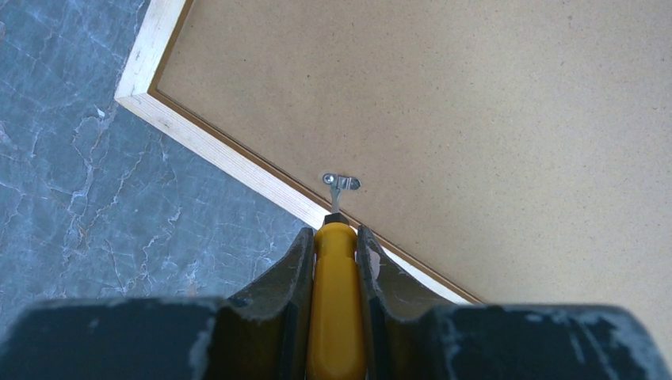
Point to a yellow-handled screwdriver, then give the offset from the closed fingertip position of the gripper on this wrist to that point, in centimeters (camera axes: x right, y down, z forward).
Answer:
[337,304], offset (0.1, 1.3, -5.3)

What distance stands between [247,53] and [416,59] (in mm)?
89

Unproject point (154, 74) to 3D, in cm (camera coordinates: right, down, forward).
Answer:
(-9.9, -6.2, 18.1)

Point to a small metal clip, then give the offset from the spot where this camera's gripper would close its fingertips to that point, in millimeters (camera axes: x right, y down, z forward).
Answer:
[338, 183], offset (0, -23, 56)

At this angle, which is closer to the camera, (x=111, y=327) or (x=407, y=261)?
(x=111, y=327)

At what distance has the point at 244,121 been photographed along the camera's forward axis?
197 millimetres

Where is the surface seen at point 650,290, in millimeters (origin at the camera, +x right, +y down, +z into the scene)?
(200, 65, 220)

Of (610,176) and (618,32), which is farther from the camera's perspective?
(610,176)

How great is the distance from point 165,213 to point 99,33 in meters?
0.114

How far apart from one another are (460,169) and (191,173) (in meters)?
0.168

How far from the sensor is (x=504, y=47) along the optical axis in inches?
6.78

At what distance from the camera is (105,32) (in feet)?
0.630

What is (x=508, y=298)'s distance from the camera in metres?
0.230

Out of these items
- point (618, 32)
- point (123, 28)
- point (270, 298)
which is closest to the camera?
point (270, 298)

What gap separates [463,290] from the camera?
23.0 cm

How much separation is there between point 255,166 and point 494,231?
15.0cm

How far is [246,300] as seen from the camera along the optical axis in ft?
0.236

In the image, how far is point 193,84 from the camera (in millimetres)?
190

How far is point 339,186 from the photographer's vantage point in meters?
0.206
